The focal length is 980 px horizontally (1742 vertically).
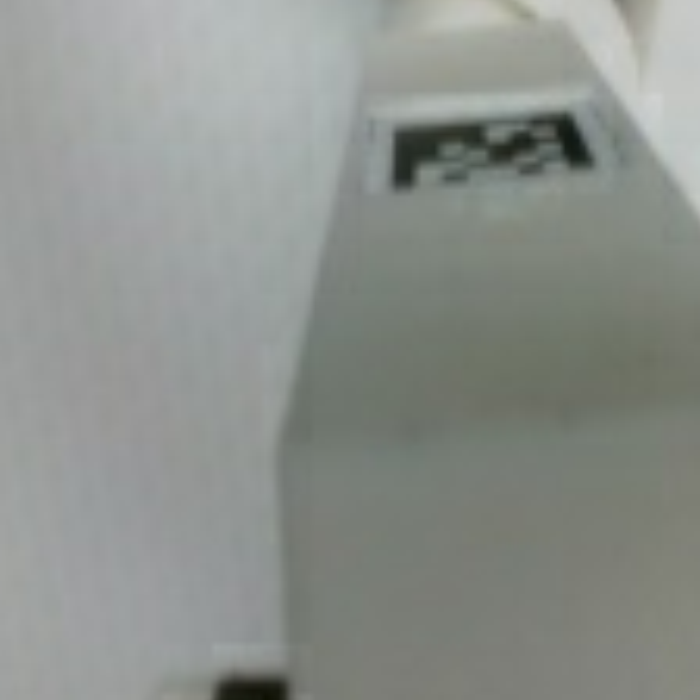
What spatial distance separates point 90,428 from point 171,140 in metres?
0.040

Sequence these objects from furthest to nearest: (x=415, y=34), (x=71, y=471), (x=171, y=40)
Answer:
1. (x=71, y=471)
2. (x=171, y=40)
3. (x=415, y=34)

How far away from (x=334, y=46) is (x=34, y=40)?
5.6 cm

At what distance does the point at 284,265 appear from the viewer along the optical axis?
7.82 inches

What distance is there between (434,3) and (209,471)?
0.252 ft

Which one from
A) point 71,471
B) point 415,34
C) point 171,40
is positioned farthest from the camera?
point 71,471

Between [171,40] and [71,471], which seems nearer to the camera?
[171,40]

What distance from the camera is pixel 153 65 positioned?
7.52 inches

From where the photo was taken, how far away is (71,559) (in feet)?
0.714

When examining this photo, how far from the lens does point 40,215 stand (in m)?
0.200

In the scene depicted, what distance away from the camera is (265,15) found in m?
0.187

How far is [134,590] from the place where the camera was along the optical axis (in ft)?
0.717

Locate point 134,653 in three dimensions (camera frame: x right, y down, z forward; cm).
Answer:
(-4.6, 3.6, 22.2)

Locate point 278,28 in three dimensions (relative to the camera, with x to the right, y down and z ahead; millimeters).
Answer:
(-14, -34, 187)

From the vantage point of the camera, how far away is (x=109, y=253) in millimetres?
201

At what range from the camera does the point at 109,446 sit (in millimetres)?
211

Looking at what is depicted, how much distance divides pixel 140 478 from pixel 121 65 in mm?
49

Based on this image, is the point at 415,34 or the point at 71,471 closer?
the point at 415,34

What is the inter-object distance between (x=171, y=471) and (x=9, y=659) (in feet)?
0.144

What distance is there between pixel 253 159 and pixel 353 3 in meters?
0.026

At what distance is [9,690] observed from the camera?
0.226 metres

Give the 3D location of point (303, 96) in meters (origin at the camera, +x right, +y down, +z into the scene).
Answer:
(-0.009, -0.027, 0.190)
